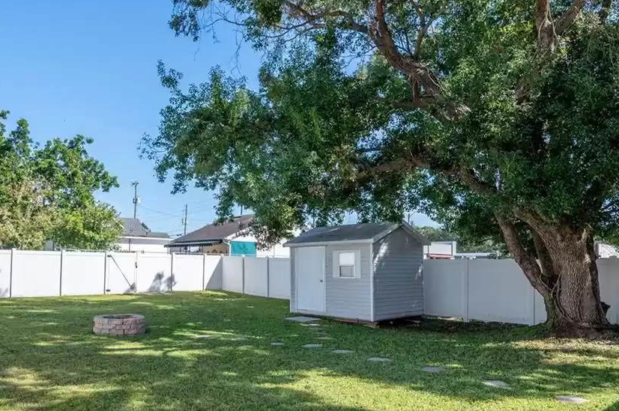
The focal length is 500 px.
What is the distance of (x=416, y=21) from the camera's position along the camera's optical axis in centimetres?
848

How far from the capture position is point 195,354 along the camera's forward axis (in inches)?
256

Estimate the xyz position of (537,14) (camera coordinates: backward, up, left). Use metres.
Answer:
(-7.46, 2.56, -3.03)

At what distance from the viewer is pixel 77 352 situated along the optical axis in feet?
20.8

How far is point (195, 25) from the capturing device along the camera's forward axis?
28.5ft

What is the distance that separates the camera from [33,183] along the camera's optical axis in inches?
674

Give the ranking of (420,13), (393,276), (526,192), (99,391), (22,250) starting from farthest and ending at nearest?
1. (22,250)
2. (393,276)
3. (420,13)
4. (526,192)
5. (99,391)

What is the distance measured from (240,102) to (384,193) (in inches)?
124

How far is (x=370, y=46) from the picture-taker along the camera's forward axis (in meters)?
9.19

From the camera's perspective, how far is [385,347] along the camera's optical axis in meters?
7.40

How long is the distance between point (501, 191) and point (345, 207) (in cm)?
271

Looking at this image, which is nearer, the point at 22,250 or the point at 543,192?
the point at 543,192

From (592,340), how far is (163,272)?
46.6 ft

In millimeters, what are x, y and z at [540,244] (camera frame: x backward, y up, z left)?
(-8524, -662, -3630)

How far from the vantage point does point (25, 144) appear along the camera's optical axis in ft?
56.3

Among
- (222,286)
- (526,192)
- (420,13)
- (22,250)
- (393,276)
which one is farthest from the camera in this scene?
(222,286)

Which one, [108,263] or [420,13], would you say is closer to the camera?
[420,13]

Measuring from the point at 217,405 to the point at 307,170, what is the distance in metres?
3.84

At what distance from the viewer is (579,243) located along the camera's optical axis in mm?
7928

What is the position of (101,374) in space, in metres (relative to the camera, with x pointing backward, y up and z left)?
(-5.21, -1.87, 2.30)

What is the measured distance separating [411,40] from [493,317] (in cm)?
575

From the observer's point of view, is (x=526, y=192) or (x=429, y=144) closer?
(x=526, y=192)

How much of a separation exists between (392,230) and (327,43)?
380 centimetres
